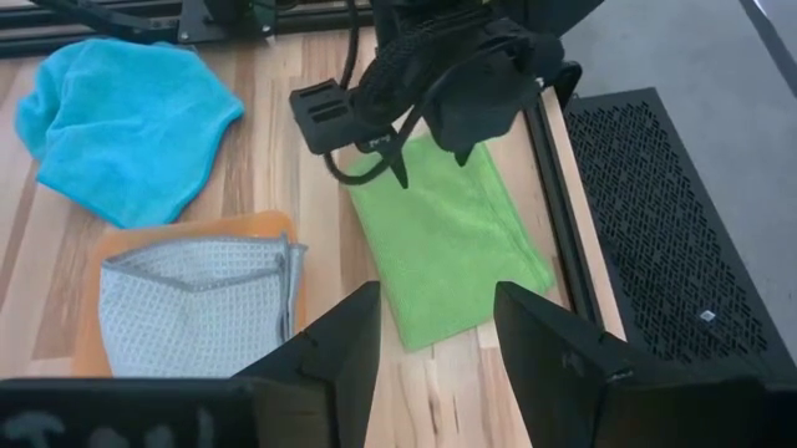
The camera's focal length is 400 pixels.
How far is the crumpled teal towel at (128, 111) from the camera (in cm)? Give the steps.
Actual size ≈ 22.2 cm
Edge pixels: (78, 204), (166, 44)
Size in the image = √((166 − 78)² + (204 − 44)²) = 183 px
Depth = focal length × actual size ÷ size in the image = 400 × 22.2 ÷ 183 = 48.5 cm
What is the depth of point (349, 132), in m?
0.24
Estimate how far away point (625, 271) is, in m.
0.68
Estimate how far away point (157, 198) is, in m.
0.45
